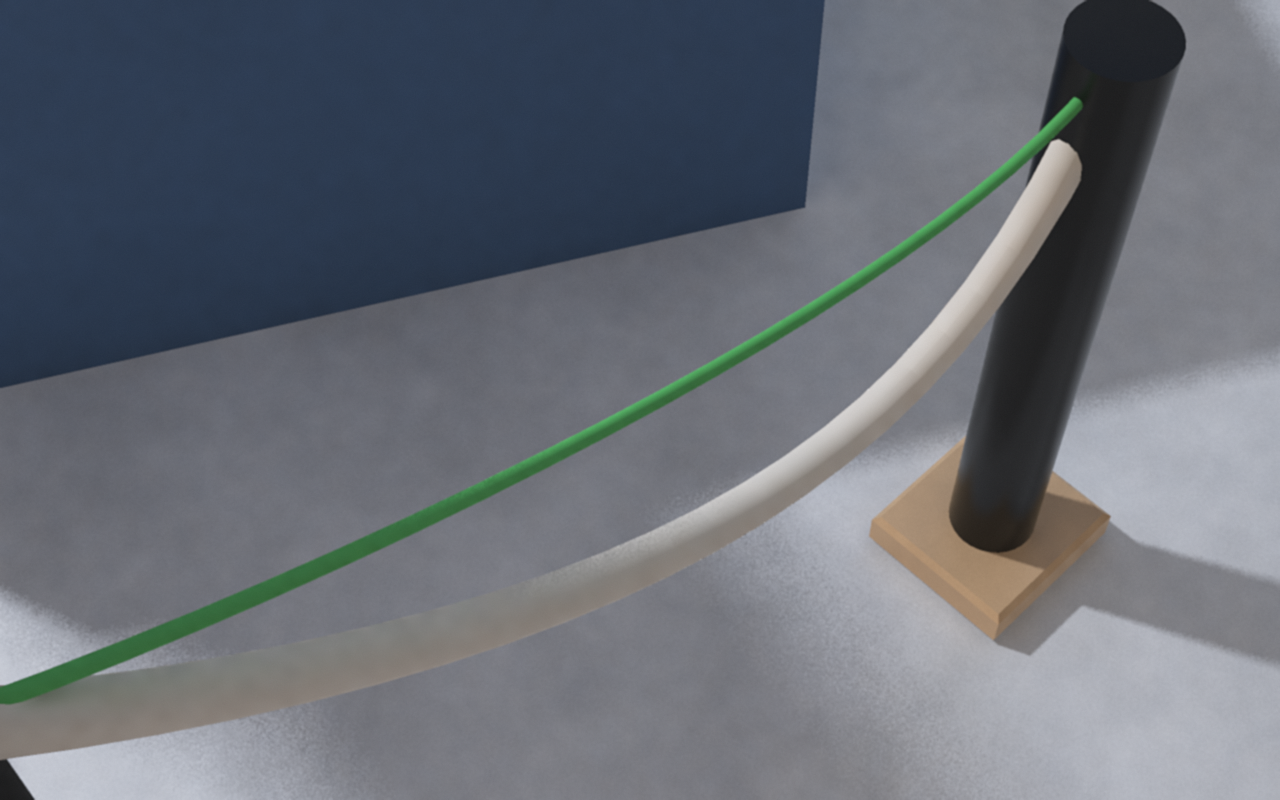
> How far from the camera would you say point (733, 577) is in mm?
649mm.
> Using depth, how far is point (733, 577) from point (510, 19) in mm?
198mm.
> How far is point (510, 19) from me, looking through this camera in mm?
617mm.
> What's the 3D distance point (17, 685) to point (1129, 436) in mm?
471mm.
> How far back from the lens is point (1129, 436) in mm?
679mm.
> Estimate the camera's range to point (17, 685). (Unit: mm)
291mm.
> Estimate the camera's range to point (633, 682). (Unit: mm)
628mm.
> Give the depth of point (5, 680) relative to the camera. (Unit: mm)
631mm.
